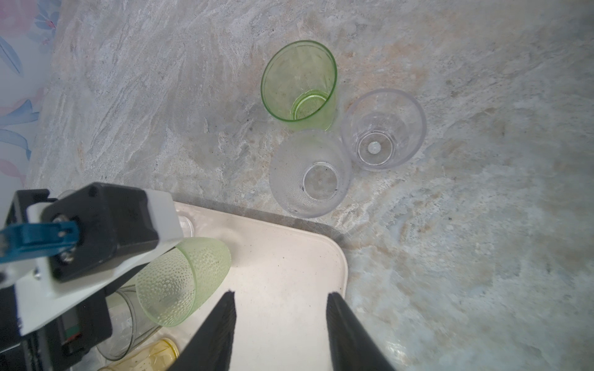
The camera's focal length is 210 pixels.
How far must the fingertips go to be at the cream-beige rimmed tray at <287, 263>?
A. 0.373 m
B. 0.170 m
B
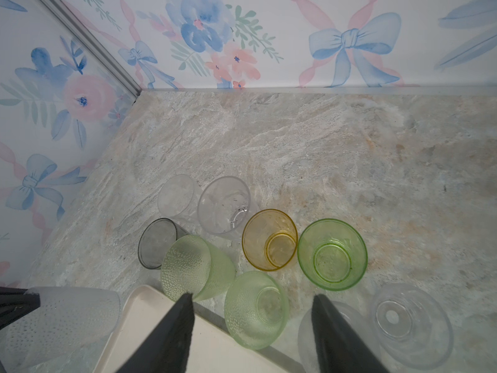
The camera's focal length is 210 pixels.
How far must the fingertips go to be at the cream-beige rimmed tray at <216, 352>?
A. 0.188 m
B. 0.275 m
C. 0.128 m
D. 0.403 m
B
